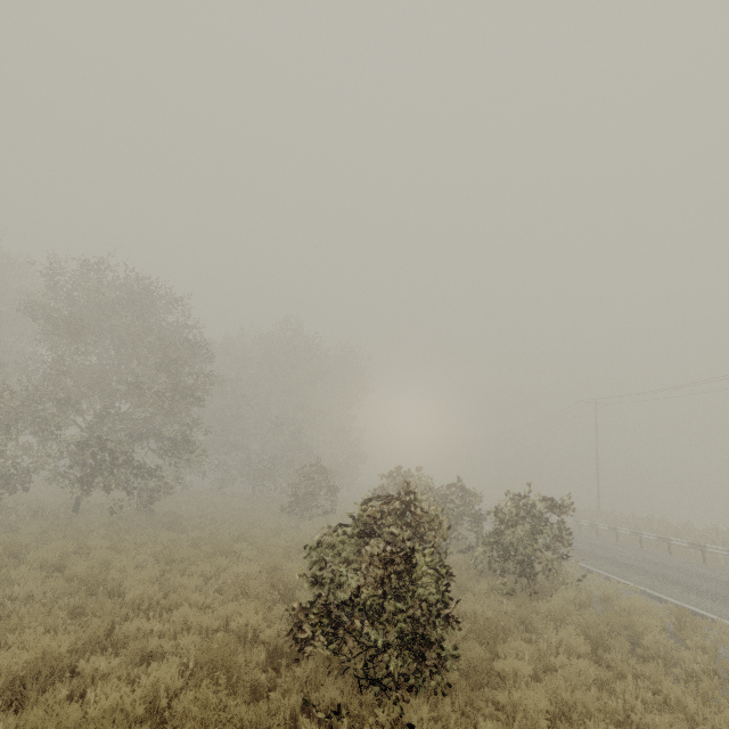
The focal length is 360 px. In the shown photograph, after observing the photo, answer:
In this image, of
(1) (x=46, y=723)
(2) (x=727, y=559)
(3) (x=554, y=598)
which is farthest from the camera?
(2) (x=727, y=559)

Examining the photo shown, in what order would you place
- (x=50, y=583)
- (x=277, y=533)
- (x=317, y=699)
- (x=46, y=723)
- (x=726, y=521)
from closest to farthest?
(x=46, y=723) < (x=317, y=699) < (x=50, y=583) < (x=277, y=533) < (x=726, y=521)

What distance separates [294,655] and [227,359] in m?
30.7

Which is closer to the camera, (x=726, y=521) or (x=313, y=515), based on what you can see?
(x=313, y=515)

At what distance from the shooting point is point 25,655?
14.9 ft

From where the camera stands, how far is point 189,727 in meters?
3.91

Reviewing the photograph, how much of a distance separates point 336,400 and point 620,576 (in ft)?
111

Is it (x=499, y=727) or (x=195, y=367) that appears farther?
(x=195, y=367)

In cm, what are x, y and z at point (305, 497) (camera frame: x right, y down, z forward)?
(-396, 896, 2461)

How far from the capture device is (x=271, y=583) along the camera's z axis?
8.66 meters

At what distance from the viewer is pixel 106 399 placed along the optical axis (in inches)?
714

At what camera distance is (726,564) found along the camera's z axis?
1875 centimetres

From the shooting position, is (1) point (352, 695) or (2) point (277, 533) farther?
(2) point (277, 533)

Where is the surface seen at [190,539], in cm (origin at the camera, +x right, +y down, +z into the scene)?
(-663, 667, 1391)

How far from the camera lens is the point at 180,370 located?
17.0m

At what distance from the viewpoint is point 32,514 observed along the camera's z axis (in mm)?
16125

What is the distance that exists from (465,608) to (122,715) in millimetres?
6519

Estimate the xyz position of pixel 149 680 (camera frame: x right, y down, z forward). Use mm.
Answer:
(-2630, 3872, 4465)

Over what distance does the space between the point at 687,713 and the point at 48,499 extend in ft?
94.1

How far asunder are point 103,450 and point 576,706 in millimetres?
16748

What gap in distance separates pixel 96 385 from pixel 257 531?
35.7 ft

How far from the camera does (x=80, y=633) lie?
5.48m

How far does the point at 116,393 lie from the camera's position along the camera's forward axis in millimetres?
18531
